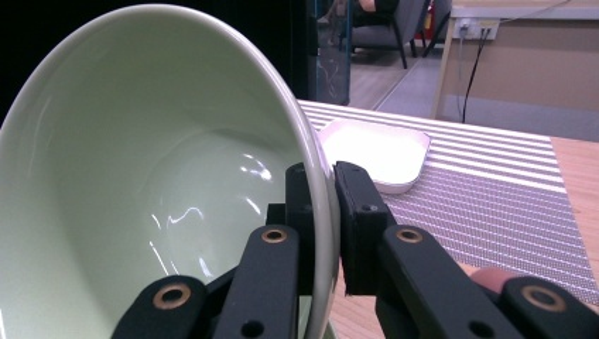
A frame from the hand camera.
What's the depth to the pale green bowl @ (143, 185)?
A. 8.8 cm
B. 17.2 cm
B.
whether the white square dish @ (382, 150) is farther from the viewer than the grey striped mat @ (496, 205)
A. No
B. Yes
B.
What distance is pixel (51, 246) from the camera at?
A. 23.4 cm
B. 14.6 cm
B.
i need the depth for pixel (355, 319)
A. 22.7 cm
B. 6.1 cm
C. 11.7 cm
A.
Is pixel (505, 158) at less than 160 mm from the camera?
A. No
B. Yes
A.
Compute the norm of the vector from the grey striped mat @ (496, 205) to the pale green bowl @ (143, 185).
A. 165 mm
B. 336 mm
B.
